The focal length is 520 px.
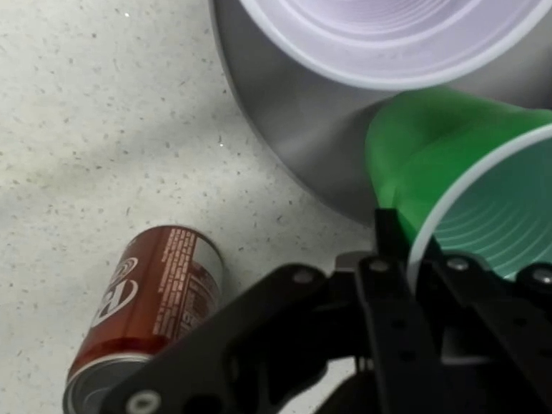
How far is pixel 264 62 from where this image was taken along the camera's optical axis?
0.249 metres

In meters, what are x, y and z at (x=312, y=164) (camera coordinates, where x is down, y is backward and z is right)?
(-0.022, -0.269, 0.019)

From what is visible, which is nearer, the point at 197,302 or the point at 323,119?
the point at 197,302

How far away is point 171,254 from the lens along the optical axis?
0.860 feet

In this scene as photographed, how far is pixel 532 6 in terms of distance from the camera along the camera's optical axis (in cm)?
12.8

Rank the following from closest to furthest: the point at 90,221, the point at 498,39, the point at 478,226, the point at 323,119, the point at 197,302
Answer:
the point at 498,39 → the point at 478,226 → the point at 197,302 → the point at 323,119 → the point at 90,221

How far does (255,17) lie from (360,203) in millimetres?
164

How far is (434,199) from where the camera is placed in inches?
5.39

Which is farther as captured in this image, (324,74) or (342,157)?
(342,157)

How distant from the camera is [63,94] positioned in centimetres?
26.0

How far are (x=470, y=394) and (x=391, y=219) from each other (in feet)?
0.249

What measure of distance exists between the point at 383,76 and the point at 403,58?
0.017 metres

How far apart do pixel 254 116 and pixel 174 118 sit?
42mm

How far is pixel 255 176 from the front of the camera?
0.281m

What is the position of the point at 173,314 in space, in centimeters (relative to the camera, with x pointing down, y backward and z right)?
(4.5, -22.4, -4.3)

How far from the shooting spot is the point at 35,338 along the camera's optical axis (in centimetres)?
32.6

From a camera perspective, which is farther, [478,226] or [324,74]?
[478,226]

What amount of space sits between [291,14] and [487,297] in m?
0.100

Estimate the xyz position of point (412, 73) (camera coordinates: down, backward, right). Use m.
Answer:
(-0.037, -0.141, 0.038)

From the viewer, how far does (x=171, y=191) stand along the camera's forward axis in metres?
0.284

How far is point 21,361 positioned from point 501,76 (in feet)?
1.063

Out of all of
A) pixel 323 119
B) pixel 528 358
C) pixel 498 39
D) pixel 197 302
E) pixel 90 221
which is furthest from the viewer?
pixel 90 221

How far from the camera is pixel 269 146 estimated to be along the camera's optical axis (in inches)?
10.13
